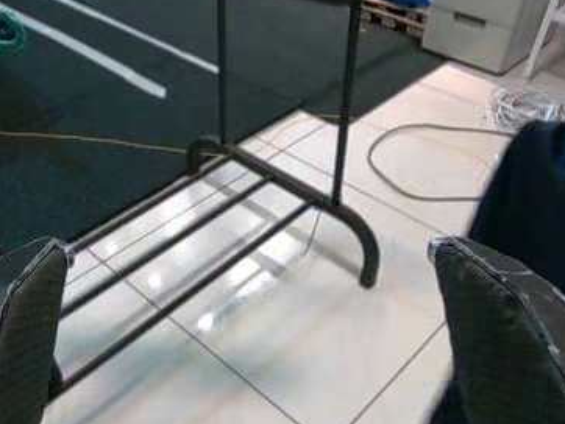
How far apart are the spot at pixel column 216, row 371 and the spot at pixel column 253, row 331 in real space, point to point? about 101 mm
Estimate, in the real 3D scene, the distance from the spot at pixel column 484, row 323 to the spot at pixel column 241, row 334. about 1054 mm
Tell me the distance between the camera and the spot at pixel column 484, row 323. about 98 mm
